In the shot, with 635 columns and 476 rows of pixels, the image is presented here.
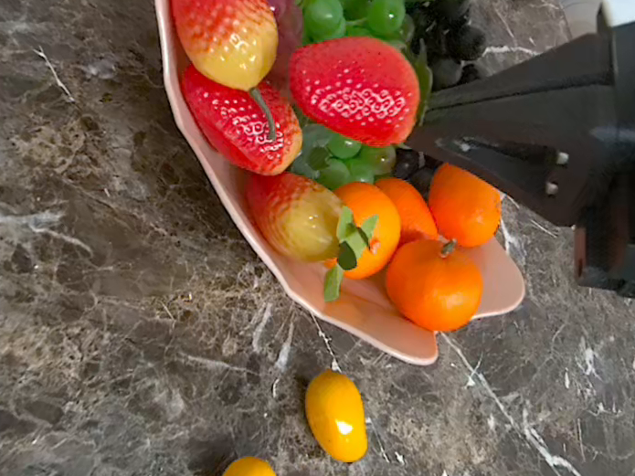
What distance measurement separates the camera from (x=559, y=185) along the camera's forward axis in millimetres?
254

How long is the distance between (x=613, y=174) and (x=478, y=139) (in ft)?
0.166

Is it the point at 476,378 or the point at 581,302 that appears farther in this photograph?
the point at 581,302

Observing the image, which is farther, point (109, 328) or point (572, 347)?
point (572, 347)

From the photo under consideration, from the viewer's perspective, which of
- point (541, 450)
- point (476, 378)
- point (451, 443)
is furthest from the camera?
point (541, 450)

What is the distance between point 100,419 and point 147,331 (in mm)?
37

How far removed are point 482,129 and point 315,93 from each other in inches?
2.75

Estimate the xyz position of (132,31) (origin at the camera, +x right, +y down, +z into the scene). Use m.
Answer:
(-0.090, -0.093, 0.281)

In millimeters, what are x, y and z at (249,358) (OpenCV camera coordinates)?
(-32, 50, 285)

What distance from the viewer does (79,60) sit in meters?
0.256

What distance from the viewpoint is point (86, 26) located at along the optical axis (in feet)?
0.863

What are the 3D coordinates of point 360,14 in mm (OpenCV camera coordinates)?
(22, -112, 320)

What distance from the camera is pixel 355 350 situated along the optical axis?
337 millimetres

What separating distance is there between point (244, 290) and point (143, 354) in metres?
0.060

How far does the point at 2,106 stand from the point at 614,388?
1.657 ft

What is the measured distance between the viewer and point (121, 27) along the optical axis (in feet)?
0.907

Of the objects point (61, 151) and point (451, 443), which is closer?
point (61, 151)

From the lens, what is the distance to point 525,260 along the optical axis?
0.497 m

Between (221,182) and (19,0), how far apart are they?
124mm

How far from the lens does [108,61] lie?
0.267 m

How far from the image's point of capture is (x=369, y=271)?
29.3cm

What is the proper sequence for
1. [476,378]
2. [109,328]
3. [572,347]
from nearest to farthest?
[109,328]
[476,378]
[572,347]

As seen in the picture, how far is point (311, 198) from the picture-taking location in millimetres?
245
